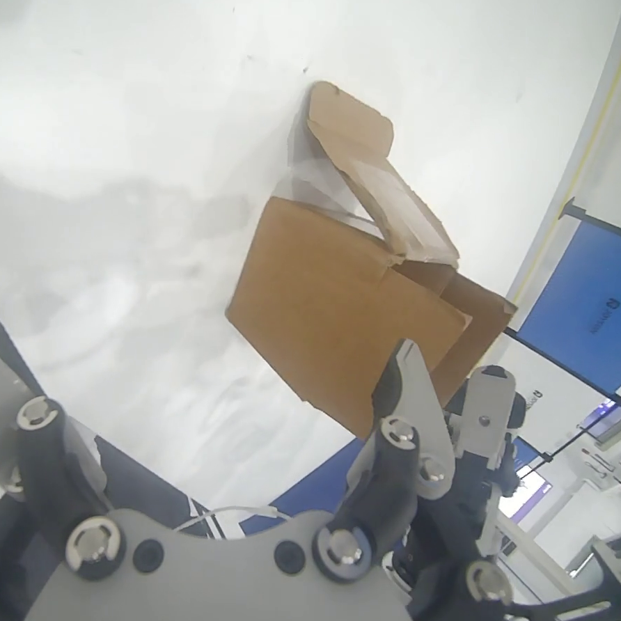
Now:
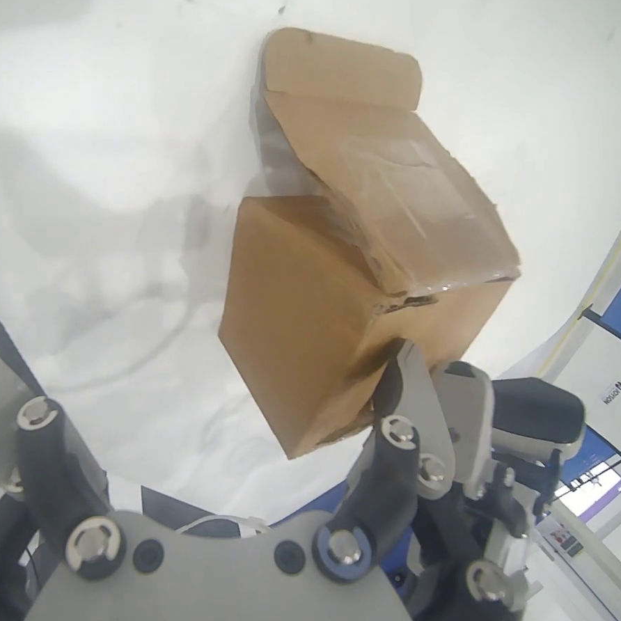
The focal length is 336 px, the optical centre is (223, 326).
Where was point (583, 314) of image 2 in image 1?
[503, 330]
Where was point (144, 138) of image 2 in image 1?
[213, 147]
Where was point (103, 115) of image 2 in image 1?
[190, 127]
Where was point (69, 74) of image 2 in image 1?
[174, 94]
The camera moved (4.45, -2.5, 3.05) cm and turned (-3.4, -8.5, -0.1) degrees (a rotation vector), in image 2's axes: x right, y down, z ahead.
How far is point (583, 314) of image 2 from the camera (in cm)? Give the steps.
Match in image 1: (503, 330)
Lens distortion: too large to triangulate
Depth ~ 285.1 cm
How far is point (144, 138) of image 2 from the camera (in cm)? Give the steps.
Match in image 1: (213, 147)
Lens distortion: small
With the camera's turn undone = (213, 147) rotated by (3.4, 8.5, 0.1) degrees = (264, 119)
Shift in x = 264 - 144 = 120 px
Pixels from centre = 264 - 223 = 41 px
Depth = (focal length * move right - pixels from centre * move ahead) / shift = (336 * 4.45 - 41 * 3.05) / 120 = (1495.2 - 125.05) / 120 = 1370.15 / 120 = 11.4 cm
